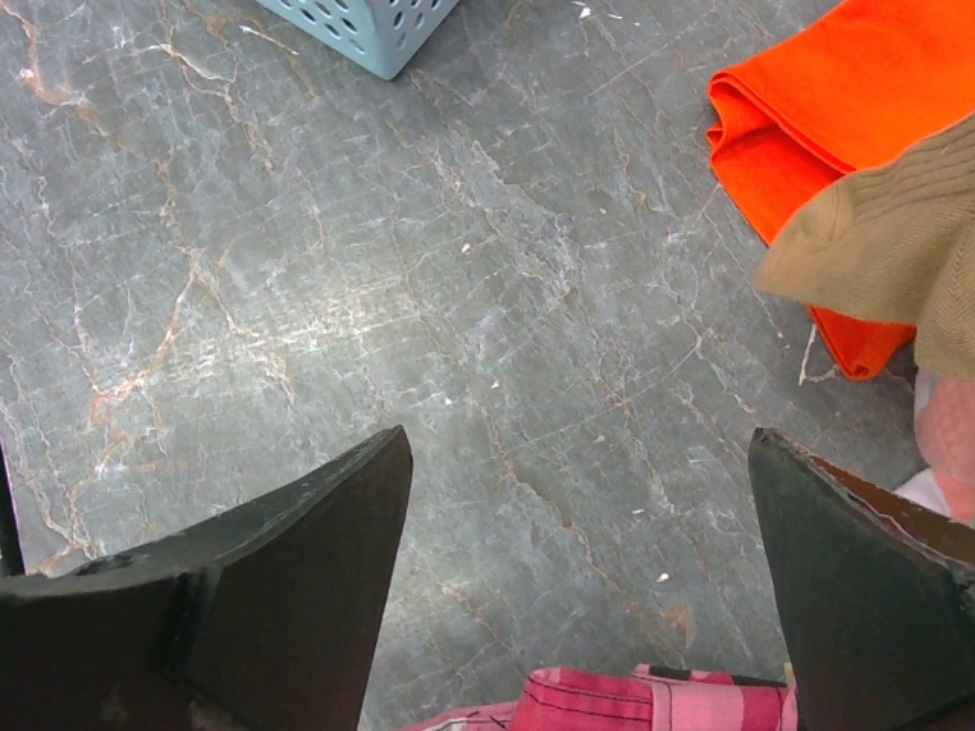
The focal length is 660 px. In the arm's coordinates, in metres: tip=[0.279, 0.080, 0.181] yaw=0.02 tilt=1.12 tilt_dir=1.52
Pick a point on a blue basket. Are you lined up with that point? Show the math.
Blue basket: pixel (377, 31)
Spot straight below the gripper: (529, 481)
Error right in the picture ≈ -0.079 m
Error up in the picture ≈ 0.206 m
Picture right, in the arm's axes = (cos(yaw), sin(yaw)) = (cos(0.02), sin(0.02)) = (1.000, 0.020)
Picture up, in the arm's axes = (-sin(yaw), cos(yaw)) = (-0.020, 1.000)
Move = error right * picture right + error up * picture up = -0.079 * (1.000, 0.020) + 0.206 * (-0.020, 1.000) = (-0.083, 0.204) m
Goal = tip + move = (0.279, 0.080) + (-0.083, 0.204) = (0.196, 0.284) m
Length of the move = sqrt((-0.083)^2 + 0.204^2) = 0.220 m
Lined up (within 0.02 m)? 0.220 >= 0.02, so no
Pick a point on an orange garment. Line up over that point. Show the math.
Orange garment: pixel (896, 64)
Spot straight below the gripper: (529, 481)
Error right in the picture ≈ 0.190 m
Error up in the picture ≈ 0.221 m
Picture right, in the arm's axes = (cos(yaw), sin(yaw)) = (cos(0.02), sin(0.02)) = (1.000, 0.020)
Picture up, in the arm's axes = (-sin(yaw), cos(yaw)) = (-0.020, 1.000)
Move = error right * picture right + error up * picture up = 0.190 * (1.000, 0.020) + 0.221 * (-0.020, 1.000) = (0.186, 0.225) m
Goal = tip + move = (0.279, 0.080) + (0.186, 0.225) = (0.465, 0.305) m
Length of the move = sqrt(0.186^2 + 0.225^2) = 0.292 m
Lined up before moving (within 0.02 m)? 0.292 >= 0.02, so no
